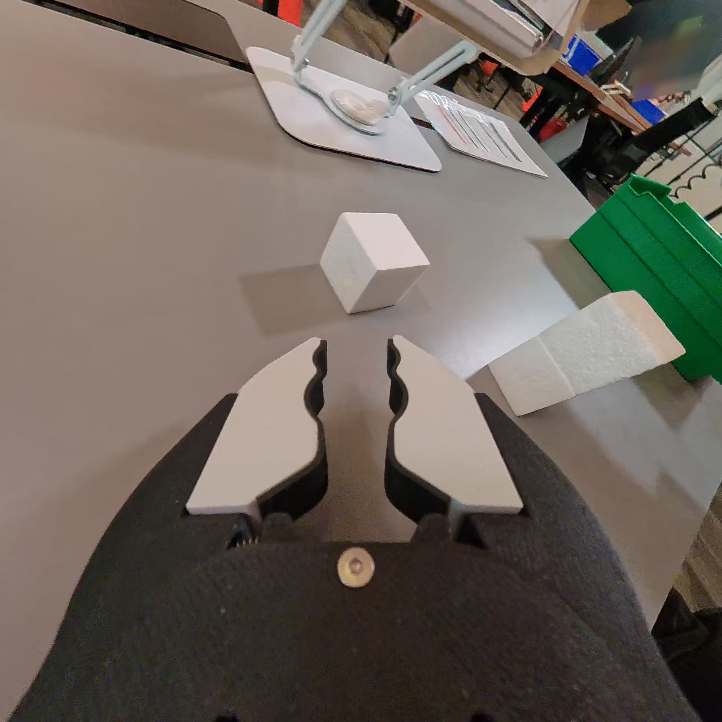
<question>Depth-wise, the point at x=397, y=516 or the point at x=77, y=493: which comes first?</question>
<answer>the point at x=77, y=493</answer>
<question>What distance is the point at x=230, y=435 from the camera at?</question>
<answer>7.9 cm</answer>
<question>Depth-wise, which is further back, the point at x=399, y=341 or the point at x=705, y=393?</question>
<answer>the point at x=705, y=393</answer>
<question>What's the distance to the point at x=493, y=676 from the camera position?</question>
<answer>3.9 cm</answer>
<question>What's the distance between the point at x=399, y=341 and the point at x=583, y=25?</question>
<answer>310.2 cm</answer>
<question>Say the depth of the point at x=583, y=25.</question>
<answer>191.6 cm</answer>
